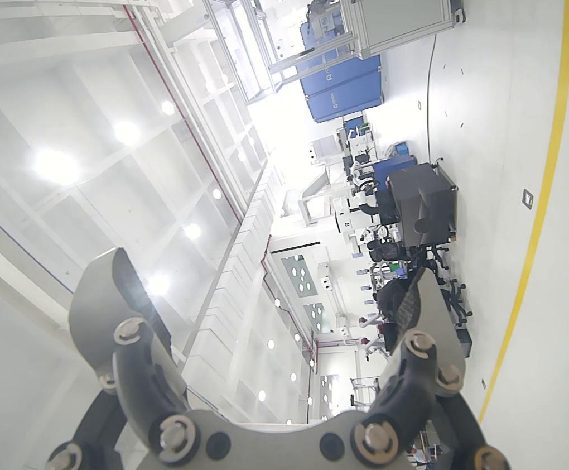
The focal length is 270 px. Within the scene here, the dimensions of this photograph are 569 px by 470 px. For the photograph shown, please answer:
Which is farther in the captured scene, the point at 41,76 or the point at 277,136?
the point at 277,136

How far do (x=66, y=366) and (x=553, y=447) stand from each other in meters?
4.479

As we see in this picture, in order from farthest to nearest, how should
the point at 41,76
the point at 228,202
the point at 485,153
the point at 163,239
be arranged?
1. the point at 228,202
2. the point at 163,239
3. the point at 41,76
4. the point at 485,153

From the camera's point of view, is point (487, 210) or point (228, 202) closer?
point (487, 210)

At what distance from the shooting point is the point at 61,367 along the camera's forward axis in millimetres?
2738

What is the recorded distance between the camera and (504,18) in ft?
4.588

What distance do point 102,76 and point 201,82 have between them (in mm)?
2594

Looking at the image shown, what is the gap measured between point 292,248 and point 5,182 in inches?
224.35

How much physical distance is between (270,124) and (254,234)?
3513mm

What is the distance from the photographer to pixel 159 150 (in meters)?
4.978

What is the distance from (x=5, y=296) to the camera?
6.825 ft

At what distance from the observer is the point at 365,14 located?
1.895 m

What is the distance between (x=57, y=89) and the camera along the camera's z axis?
3510 millimetres

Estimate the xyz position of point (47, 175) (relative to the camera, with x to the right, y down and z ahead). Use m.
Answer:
(-2.685, -0.684, 2.916)

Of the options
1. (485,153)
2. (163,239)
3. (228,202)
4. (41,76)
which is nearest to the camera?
(485,153)

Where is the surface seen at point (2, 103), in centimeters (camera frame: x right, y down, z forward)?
(-301.4, -142.4, 265.8)

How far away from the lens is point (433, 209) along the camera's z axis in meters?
2.881

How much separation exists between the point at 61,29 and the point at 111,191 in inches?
93.59

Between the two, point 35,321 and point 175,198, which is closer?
point 35,321

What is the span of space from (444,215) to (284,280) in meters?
4.808

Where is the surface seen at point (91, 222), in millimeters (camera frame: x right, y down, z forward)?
(-2571, -166, 3468)

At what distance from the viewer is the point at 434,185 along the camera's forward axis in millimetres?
2924

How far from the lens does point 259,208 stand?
267.08 inches
